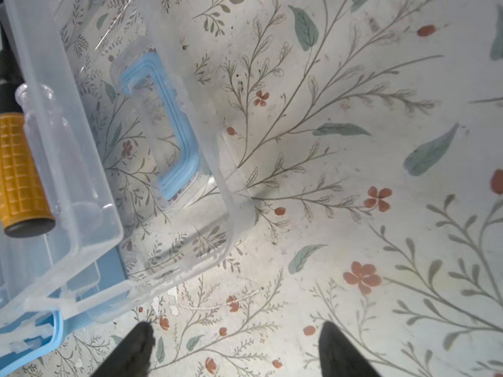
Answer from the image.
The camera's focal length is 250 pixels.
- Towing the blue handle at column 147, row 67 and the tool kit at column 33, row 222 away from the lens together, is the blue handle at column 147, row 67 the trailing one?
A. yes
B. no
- B.
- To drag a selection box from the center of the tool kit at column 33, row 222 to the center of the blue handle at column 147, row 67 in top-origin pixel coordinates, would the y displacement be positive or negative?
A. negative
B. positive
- A.
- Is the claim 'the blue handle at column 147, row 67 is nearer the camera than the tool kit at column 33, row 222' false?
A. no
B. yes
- B.
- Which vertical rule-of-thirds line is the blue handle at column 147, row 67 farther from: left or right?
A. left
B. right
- B.
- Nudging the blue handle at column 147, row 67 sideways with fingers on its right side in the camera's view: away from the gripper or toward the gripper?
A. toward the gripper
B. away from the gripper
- B.
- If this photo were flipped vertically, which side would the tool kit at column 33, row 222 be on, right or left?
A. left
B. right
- A.
